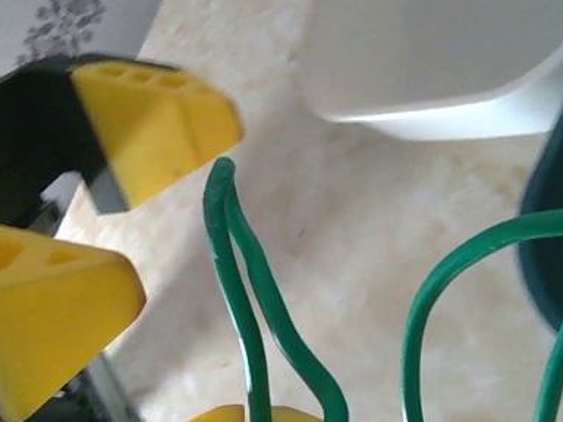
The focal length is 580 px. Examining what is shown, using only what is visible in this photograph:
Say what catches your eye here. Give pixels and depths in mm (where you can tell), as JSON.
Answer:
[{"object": "white bin", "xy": [439, 84], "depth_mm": 331}, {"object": "green cable", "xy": [269, 301]}]

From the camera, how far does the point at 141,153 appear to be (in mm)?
211

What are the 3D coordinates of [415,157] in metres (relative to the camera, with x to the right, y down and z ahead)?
(0.075, -0.030, 0.330)

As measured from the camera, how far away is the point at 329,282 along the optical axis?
349 mm

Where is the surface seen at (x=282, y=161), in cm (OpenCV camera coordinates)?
(0.0, -3.5, 41.3)

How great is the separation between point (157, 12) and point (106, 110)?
491 millimetres

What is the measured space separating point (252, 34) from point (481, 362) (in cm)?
33.4

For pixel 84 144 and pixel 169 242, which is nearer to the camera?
pixel 84 144

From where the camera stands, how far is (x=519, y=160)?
0.284 metres

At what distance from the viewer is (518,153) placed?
285 millimetres

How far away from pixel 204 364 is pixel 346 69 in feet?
0.739

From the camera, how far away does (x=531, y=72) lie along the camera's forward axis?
0.219m

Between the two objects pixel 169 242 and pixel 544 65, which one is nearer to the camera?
pixel 544 65

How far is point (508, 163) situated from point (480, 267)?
0.053m

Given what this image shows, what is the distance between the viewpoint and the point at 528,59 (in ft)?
0.965

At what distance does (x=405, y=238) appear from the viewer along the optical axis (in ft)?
1.046

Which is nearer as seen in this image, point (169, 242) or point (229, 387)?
point (229, 387)

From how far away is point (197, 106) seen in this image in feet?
0.646
